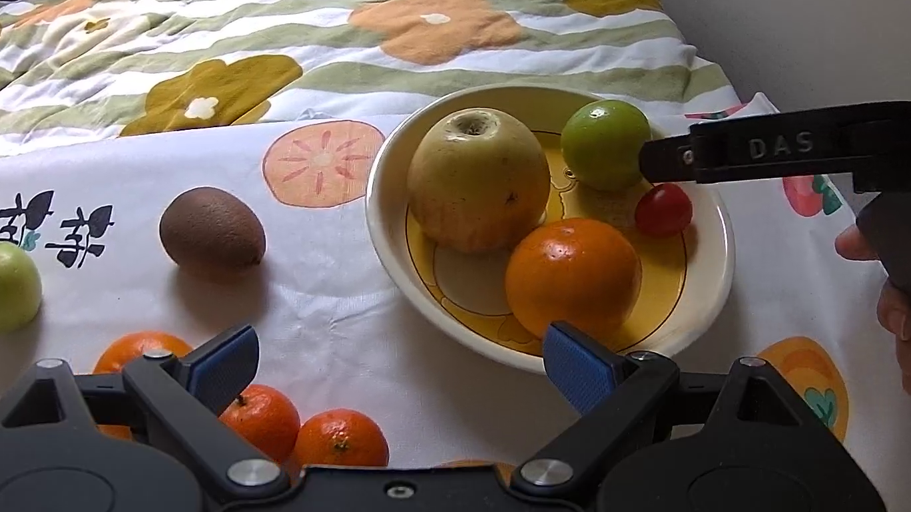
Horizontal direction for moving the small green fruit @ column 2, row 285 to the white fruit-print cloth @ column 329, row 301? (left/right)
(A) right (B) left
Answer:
A
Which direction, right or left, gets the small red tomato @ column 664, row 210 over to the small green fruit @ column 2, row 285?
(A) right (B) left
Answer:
B
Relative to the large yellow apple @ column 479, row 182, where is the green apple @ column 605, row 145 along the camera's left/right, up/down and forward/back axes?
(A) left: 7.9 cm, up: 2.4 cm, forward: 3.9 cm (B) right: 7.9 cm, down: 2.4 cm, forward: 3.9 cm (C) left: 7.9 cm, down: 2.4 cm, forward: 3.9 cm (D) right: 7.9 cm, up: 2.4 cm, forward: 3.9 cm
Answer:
D
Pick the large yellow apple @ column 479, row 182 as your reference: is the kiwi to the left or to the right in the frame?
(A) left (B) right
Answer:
A
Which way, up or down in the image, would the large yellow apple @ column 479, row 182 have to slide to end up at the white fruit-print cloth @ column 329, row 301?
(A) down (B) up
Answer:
A
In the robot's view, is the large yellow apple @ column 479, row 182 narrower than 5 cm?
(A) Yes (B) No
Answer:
B
